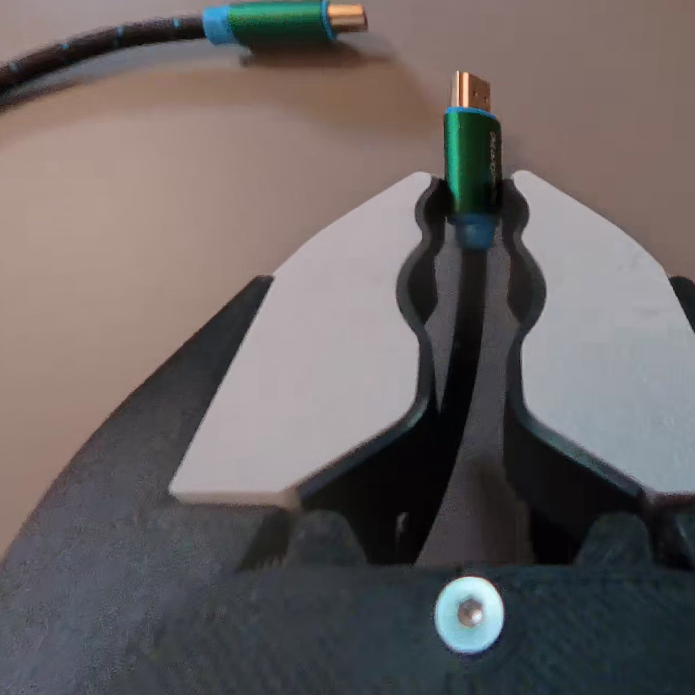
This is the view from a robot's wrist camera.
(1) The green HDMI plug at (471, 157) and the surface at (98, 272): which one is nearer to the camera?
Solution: The green HDMI plug at (471, 157)
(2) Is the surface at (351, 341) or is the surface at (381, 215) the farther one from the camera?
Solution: The surface at (381, 215)
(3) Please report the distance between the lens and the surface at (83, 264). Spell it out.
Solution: Seven inches
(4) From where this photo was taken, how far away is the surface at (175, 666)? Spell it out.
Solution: Two inches
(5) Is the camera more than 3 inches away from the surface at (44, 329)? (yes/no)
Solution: Yes
